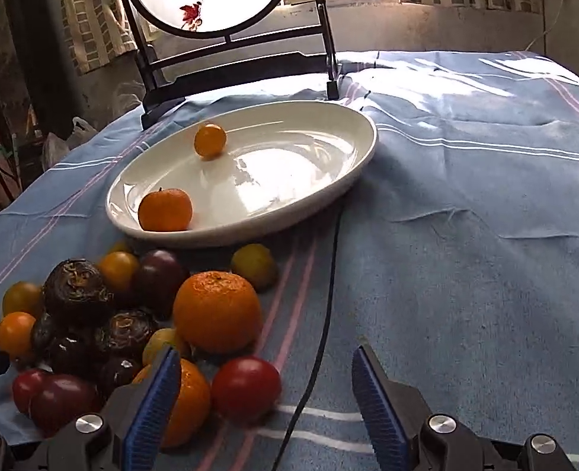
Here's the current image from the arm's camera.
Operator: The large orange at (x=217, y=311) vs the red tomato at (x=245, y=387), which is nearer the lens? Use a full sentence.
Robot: Comparing the large orange at (x=217, y=311) and the red tomato at (x=245, y=387), the smaller distance from the camera belongs to the red tomato.
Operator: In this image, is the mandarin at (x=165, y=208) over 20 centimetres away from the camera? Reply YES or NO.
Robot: YES
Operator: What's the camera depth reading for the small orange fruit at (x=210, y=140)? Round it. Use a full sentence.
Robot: The z-distance from the camera to the small orange fruit at (x=210, y=140) is 38 centimetres.
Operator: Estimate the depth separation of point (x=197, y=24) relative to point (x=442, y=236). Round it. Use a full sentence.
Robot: From the viewpoint, point (x=197, y=24) is farther than point (x=442, y=236) by approximately 33 centimetres.
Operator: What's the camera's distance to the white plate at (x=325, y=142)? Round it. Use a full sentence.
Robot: The white plate at (x=325, y=142) has a depth from the camera of 36 centimetres.
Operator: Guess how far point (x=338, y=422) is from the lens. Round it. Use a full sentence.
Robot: In camera coordinates, point (x=338, y=422) has a depth of 14 centimetres.
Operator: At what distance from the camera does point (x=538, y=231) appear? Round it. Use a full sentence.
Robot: Along the camera's viewing axis, point (x=538, y=231) is 21 centimetres out.
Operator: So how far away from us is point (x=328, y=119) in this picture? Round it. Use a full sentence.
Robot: The camera depth at point (x=328, y=119) is 37 centimetres.
